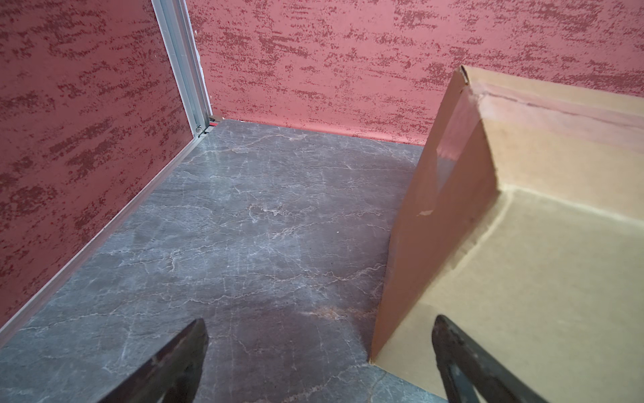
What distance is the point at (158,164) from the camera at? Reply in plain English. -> The point at (158,164) is at a depth of 38.0 centimeters.
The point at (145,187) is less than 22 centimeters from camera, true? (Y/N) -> N
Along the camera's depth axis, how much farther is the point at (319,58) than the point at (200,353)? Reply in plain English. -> The range offset of the point at (319,58) beyond the point at (200,353) is 28.1 centimeters.
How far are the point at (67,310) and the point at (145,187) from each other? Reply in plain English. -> The point at (67,310) and the point at (145,187) sit about 21.5 centimeters from each other.
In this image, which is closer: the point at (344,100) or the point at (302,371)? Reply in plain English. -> The nearer to the camera, of the point at (344,100) and the point at (302,371), is the point at (302,371).
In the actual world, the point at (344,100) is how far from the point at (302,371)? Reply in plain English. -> Straight-line distance, the point at (344,100) to the point at (302,371): 37.8 centimeters.
